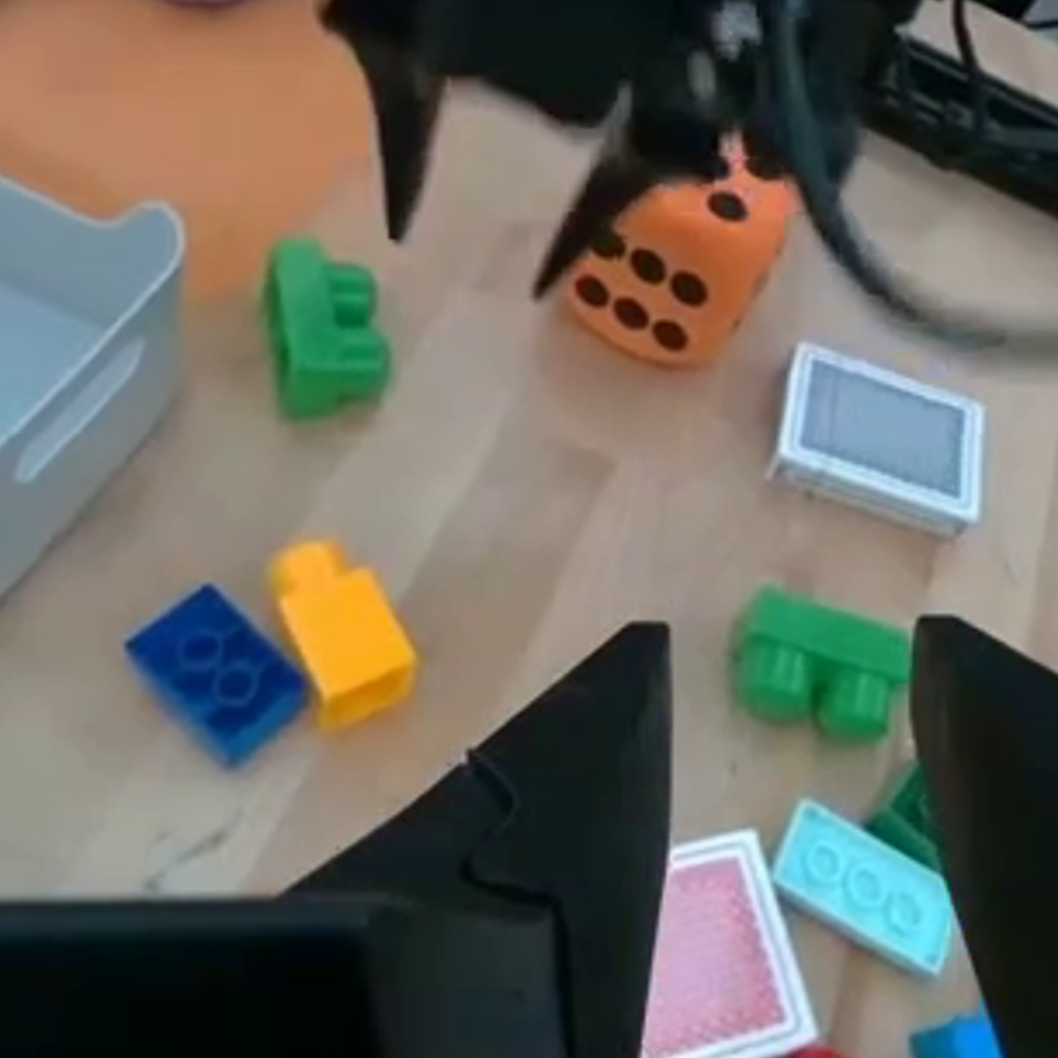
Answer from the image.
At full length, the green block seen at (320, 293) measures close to 3 inches.
